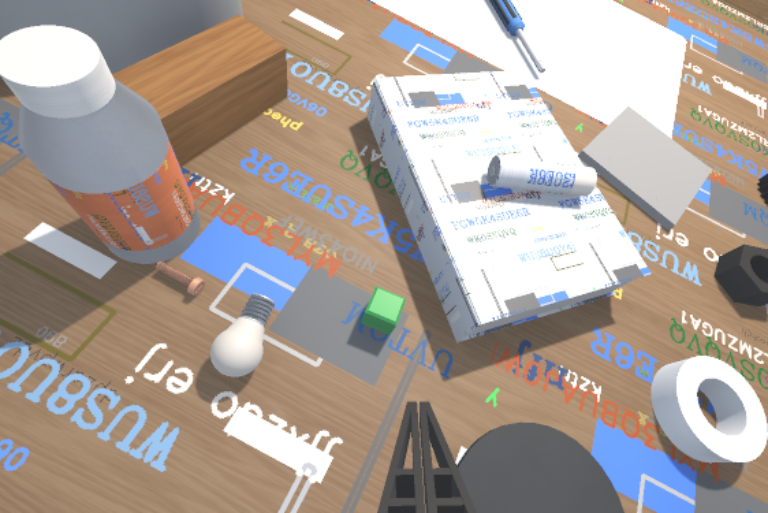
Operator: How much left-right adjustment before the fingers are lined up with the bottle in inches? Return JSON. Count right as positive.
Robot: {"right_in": -4.6}
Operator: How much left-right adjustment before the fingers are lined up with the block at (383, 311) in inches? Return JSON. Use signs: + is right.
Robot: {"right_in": -0.5}
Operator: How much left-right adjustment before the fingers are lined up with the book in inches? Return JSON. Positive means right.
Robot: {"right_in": 1.8}
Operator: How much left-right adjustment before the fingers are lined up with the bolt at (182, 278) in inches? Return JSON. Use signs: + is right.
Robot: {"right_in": -4.7}
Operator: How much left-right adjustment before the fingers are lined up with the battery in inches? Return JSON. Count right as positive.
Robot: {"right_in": 3.2}
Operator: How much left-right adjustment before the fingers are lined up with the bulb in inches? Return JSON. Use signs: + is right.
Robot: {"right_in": -3.1}
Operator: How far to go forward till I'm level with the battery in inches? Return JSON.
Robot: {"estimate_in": 5.7}
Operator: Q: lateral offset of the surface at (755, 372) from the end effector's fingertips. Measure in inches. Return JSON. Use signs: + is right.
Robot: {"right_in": 9.3}
